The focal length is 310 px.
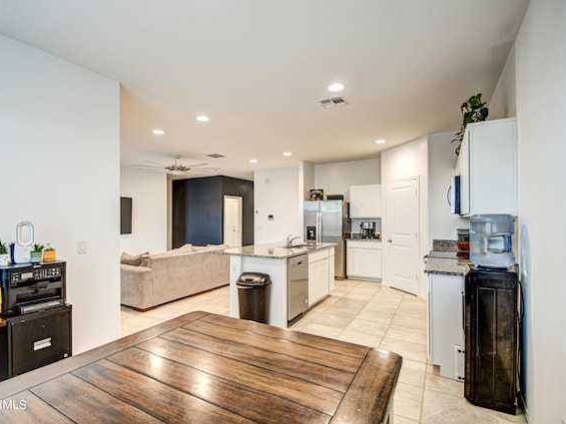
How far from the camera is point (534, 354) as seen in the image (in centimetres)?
195

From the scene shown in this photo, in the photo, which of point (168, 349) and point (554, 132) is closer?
point (168, 349)

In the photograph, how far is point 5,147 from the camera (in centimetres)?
221

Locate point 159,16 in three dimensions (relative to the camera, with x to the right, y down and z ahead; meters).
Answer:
(-0.83, -1.31, 2.03)

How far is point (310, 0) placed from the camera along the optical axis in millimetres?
1916

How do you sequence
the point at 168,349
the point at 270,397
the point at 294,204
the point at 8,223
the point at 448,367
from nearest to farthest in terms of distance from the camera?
the point at 270,397 < the point at 168,349 < the point at 8,223 < the point at 448,367 < the point at 294,204

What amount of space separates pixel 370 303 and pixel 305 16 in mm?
4207

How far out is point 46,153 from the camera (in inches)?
96.0

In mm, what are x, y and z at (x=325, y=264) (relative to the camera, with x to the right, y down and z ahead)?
(696, 863, 5026)

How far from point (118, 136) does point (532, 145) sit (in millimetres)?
3309

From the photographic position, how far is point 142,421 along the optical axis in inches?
32.5

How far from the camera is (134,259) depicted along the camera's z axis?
4605mm

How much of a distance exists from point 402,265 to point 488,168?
3666mm

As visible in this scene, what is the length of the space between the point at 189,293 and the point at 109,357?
4116mm

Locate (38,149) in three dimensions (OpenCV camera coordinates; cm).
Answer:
(-195, -50, 239)

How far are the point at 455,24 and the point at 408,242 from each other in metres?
4.02

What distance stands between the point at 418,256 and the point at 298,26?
4.38 m

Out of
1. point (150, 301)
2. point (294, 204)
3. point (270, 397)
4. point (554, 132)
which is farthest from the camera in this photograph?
point (294, 204)

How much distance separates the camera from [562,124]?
1472 millimetres

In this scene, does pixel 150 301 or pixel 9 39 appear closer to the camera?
pixel 9 39

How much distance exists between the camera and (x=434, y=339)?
9.11ft

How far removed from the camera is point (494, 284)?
220 cm

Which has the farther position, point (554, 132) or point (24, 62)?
point (24, 62)
